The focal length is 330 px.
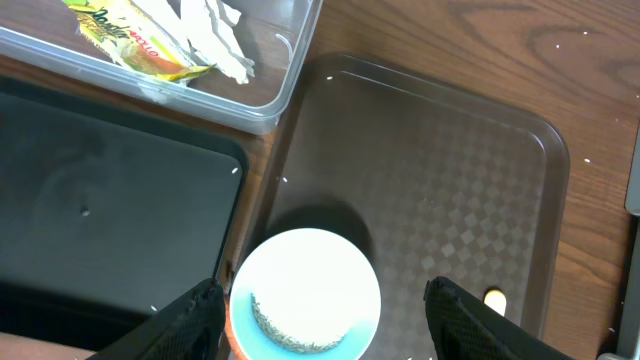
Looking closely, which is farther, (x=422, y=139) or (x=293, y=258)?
(x=422, y=139)

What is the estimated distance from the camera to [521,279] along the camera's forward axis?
1.086 ft

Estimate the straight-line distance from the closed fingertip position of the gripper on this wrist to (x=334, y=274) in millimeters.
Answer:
212

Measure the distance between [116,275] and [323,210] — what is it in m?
0.194

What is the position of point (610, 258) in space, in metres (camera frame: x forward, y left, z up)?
(0.349, -0.313, -0.085)

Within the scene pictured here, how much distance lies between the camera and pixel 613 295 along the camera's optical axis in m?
0.344

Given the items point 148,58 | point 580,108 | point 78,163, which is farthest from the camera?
point 580,108

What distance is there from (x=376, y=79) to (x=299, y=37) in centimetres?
12.8

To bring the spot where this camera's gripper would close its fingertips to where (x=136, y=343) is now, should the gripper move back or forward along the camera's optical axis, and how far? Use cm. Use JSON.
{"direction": "back", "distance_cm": 3.6}

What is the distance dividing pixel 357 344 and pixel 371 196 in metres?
0.134

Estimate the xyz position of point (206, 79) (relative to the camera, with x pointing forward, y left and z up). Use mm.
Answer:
(304, 109, 95)

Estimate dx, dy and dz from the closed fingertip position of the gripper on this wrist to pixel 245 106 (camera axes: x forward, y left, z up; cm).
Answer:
(12.5, 5.1, 8.4)

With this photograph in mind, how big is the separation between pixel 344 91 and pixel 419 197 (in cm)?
13.2

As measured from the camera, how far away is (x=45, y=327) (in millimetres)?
263

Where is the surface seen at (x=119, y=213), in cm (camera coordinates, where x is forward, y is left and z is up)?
(29.2, 18.4, -3.0)

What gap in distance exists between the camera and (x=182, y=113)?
308 millimetres

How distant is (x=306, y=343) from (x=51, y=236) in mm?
244

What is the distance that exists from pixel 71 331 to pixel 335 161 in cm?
27.0

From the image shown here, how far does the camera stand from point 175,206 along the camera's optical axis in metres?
0.299

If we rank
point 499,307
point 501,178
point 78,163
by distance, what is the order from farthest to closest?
point 501,178
point 499,307
point 78,163

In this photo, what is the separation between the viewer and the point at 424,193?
0.330 meters

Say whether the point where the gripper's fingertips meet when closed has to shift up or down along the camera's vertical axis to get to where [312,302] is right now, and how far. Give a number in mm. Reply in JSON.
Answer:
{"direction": "down", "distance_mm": 76}

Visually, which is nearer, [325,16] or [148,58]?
[148,58]

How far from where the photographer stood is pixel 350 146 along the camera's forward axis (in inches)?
12.87

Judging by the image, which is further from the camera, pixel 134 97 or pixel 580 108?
pixel 580 108

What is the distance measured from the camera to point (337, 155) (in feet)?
1.063

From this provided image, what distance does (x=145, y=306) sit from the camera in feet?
0.938
